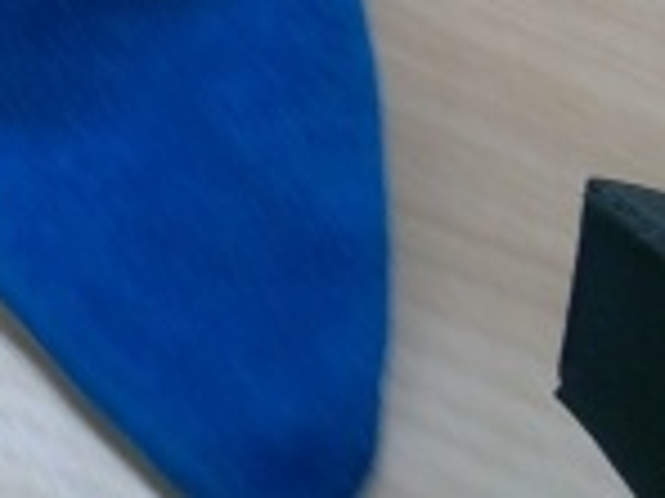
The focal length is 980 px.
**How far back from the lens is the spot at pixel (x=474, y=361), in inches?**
6.5

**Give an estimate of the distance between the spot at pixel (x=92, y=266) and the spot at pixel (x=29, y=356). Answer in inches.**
0.7

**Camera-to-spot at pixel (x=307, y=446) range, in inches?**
5.8

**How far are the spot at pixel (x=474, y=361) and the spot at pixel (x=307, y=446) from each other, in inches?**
1.3

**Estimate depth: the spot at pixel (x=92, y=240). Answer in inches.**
6.1

